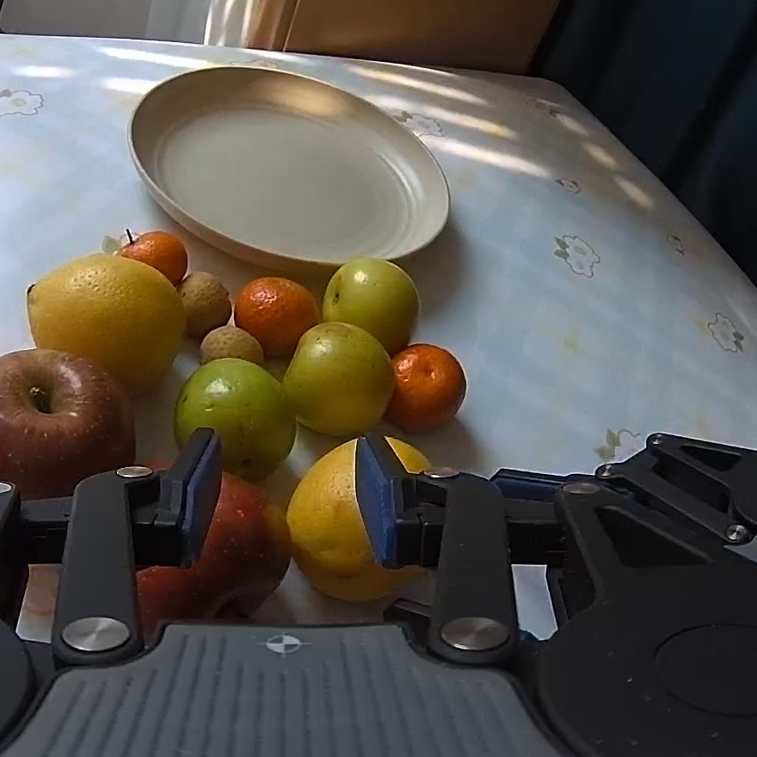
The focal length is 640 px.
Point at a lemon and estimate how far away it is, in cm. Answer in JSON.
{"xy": [107, 310], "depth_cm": 22.3}
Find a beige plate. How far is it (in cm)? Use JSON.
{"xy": [280, 166], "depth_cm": 39.4}
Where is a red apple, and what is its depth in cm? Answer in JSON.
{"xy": [40, 422], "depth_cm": 17.8}
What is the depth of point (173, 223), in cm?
34.0
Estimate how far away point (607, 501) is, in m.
0.09
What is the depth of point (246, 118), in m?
0.42
